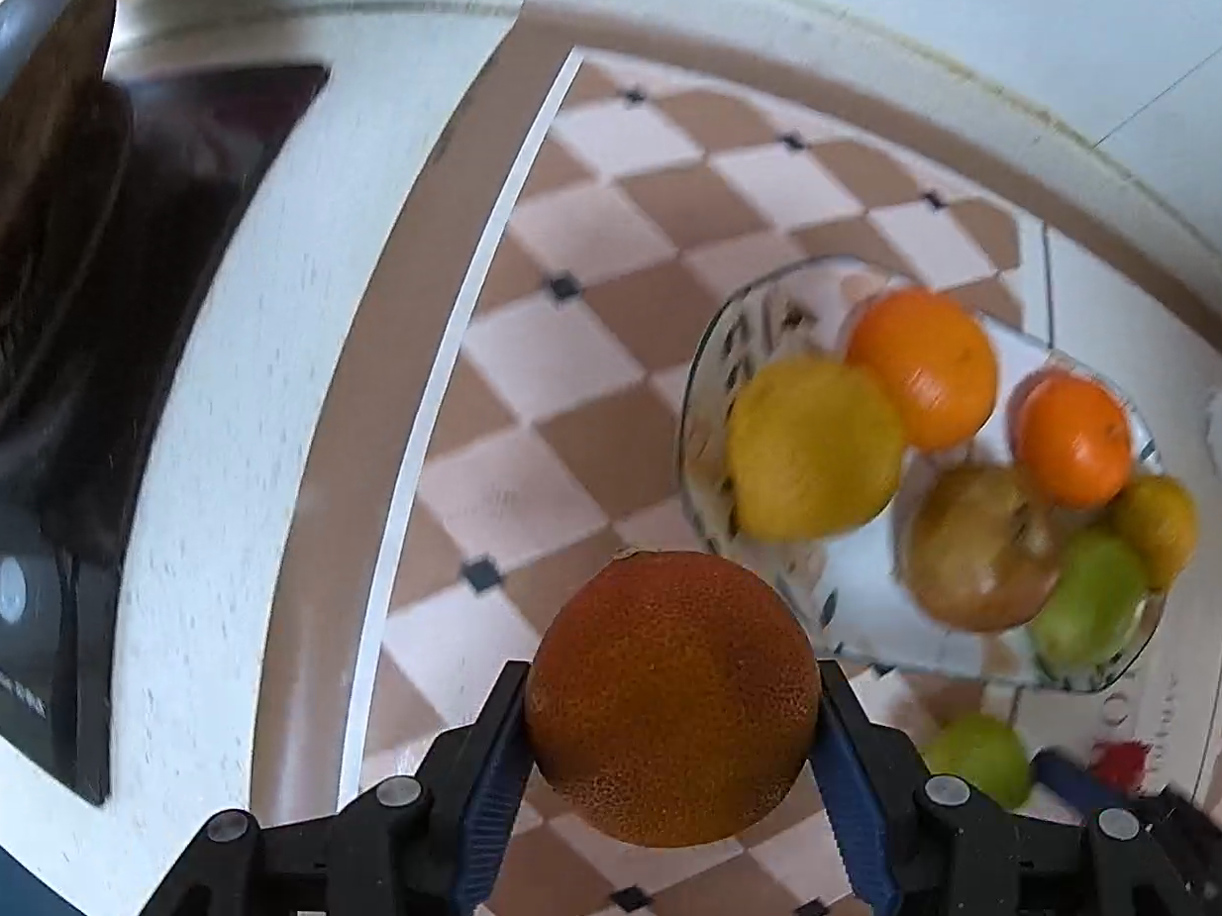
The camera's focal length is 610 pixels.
1. Suppose the green apple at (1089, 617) slid a tiny bit right within the picture. Would its on-screen distance from the lemon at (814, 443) grow?
Options: yes | no
yes
2. To drag the green apple away from the centre of the photo, which way should it be pulled, right or left?
Options: left | right
right
3. Trimming one side off the image so that the lemon is cut out, which side goes, the right or left?
Options: left | right
right
4. Would taping a card over the right half of the image leave the patterned plate at (842, 590) mostly uncovered?
Options: no | yes
no
